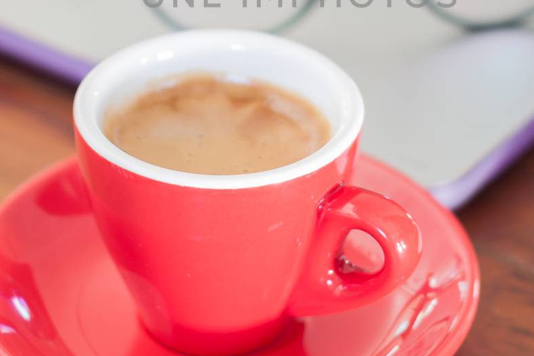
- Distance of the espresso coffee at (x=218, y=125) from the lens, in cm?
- About 38.1 centimeters.
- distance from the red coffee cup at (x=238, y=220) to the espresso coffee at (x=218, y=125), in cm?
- roughly 3.4 centimeters
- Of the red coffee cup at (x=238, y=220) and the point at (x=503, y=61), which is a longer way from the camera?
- The point at (x=503, y=61) sits farther back.
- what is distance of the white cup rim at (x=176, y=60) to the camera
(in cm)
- The white cup rim at (x=176, y=60) sits about 38.9 centimeters away.
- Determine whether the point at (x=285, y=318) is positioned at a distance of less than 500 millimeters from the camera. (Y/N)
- Y
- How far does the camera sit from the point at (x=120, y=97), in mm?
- It's 380 millimeters away.
